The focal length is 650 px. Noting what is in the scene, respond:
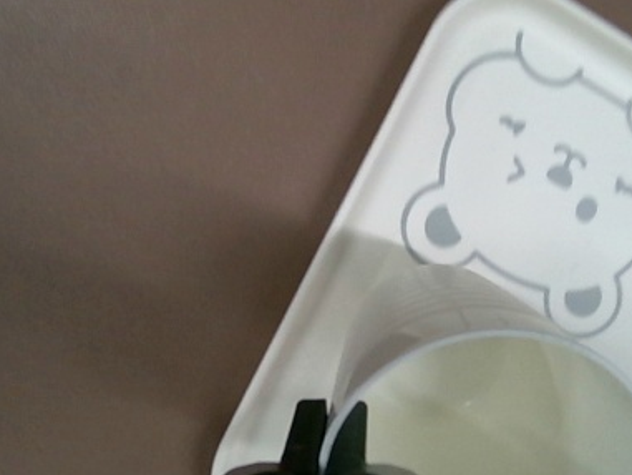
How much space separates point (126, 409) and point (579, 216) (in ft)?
0.576

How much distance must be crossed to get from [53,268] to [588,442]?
174 millimetres

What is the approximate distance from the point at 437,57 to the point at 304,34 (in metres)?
0.046

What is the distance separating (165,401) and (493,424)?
0.112 m

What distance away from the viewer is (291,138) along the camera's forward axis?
22.2 cm

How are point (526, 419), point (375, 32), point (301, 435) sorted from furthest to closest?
point (375, 32)
point (526, 419)
point (301, 435)

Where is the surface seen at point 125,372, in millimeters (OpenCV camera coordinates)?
(-65, 46, 227)

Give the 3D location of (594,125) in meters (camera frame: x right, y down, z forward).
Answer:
(0.102, -0.041, 0.226)

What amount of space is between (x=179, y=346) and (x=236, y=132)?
0.076 meters

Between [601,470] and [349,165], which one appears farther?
[349,165]

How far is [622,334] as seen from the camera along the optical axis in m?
0.239

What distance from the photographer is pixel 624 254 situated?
23.5 cm

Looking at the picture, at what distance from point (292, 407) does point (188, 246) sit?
66mm

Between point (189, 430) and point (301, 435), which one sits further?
point (189, 430)

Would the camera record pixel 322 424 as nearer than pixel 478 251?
Yes

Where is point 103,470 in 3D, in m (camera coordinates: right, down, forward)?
(-0.073, 0.081, 0.231)

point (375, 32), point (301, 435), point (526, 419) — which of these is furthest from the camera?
point (375, 32)

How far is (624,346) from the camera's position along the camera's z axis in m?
0.240

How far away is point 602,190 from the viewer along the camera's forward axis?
0.230 m

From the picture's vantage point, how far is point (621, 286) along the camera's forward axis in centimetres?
23.6

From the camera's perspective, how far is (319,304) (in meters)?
0.224

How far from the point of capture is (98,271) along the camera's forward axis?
222mm

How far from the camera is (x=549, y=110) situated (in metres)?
0.224
